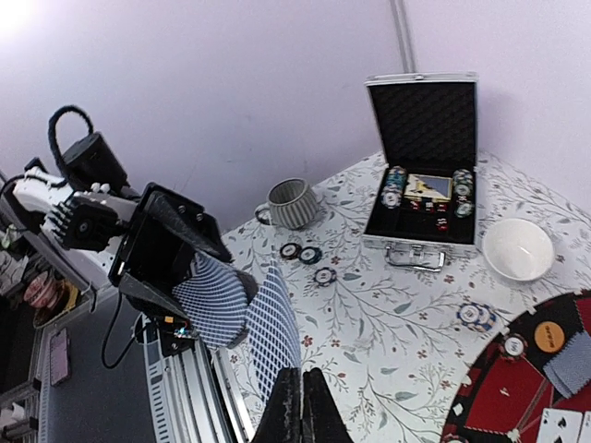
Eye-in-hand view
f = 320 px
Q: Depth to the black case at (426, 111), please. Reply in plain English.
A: Somewhere near 527 mm.
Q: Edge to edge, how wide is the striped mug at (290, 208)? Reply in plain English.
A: Somewhere near 125 mm.
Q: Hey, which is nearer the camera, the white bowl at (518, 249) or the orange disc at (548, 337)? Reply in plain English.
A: The orange disc is closer to the camera.
